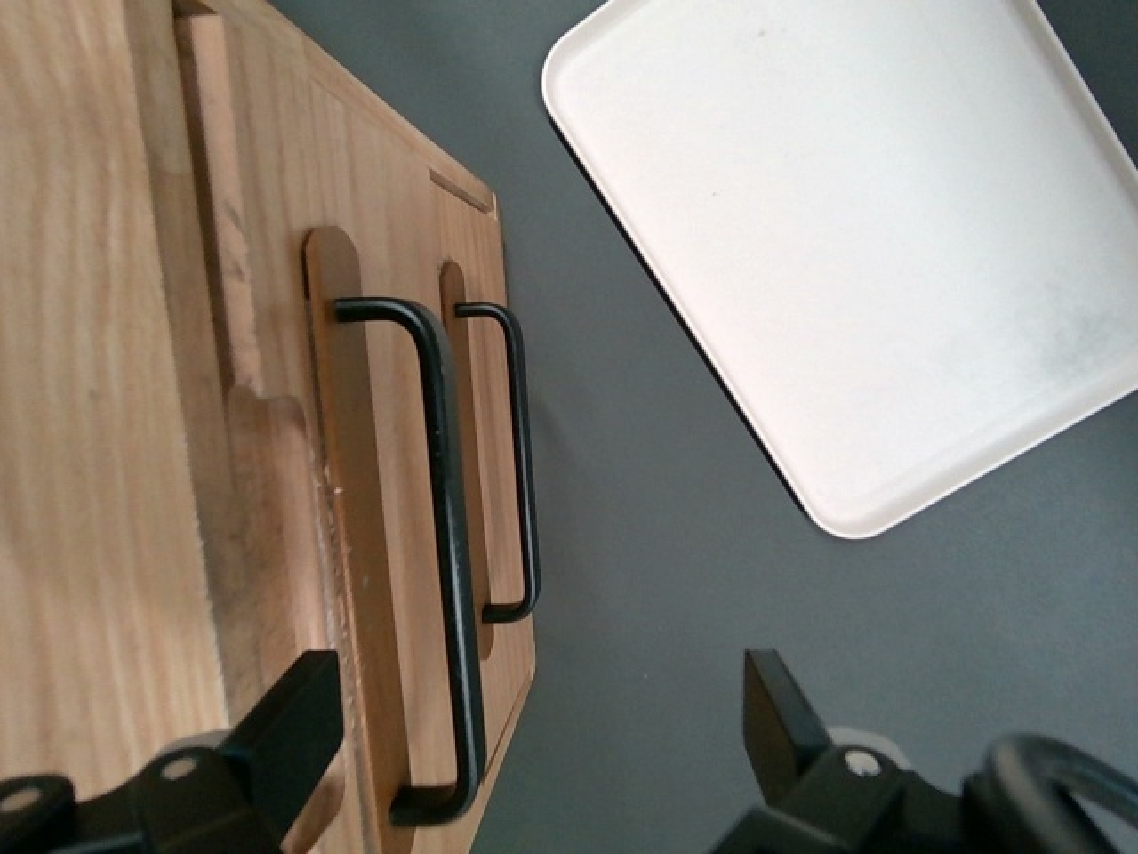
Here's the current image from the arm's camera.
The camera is 46.7 cm above the table.
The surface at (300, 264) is 28.7 cm above the table.
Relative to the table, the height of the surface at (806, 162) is 0.0 cm.
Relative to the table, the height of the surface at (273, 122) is 29.1 cm.
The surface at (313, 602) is 29.9 cm above the table.
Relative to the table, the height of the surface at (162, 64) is 32.4 cm.
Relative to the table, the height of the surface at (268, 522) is 30.9 cm.
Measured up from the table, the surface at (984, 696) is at 0.0 cm.
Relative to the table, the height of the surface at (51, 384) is 33.4 cm.
